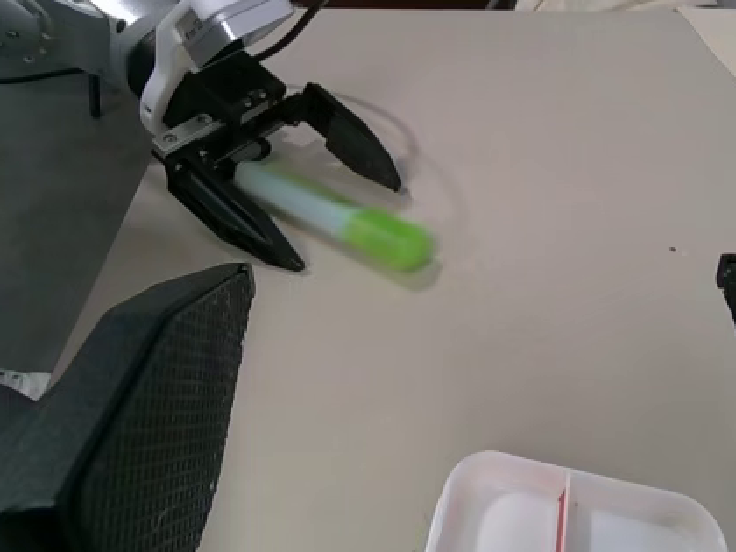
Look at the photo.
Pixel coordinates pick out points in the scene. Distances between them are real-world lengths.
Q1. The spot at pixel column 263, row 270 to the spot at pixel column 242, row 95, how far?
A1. That's roughly 3.4 inches.

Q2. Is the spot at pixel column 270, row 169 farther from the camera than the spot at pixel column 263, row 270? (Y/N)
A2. Y

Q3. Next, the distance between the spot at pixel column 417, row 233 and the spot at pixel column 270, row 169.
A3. Close to 3.8 inches.

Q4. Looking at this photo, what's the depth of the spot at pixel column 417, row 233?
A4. Its depth is about 12.4 inches.

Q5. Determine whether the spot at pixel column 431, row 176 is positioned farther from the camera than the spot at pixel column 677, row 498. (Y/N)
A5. Y

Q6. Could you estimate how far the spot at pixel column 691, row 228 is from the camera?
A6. Somewhere near 12.7 inches.

